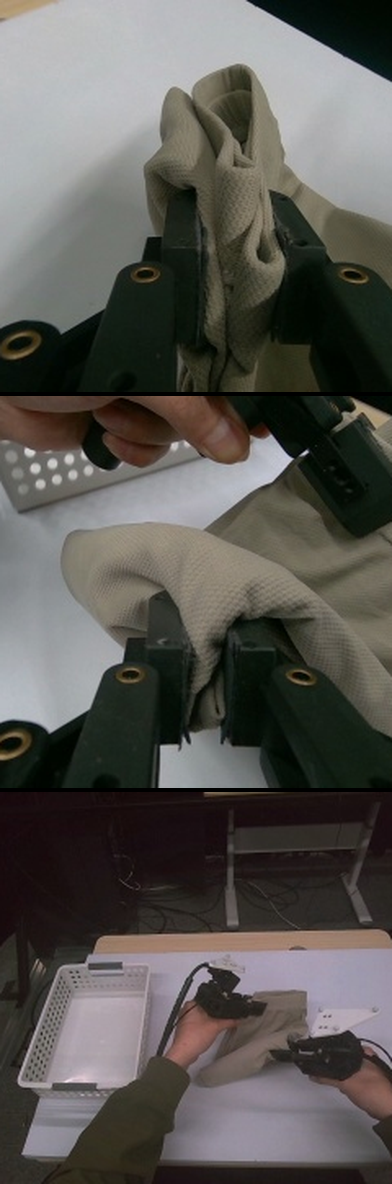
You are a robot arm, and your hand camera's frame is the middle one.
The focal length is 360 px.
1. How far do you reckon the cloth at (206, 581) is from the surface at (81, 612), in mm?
181 mm
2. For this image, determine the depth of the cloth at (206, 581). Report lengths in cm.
8 cm
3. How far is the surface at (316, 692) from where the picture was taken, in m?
0.06 m
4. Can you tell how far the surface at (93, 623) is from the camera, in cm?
24 cm
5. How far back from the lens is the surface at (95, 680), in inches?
8 in
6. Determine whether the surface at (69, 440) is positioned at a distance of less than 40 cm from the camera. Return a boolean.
true
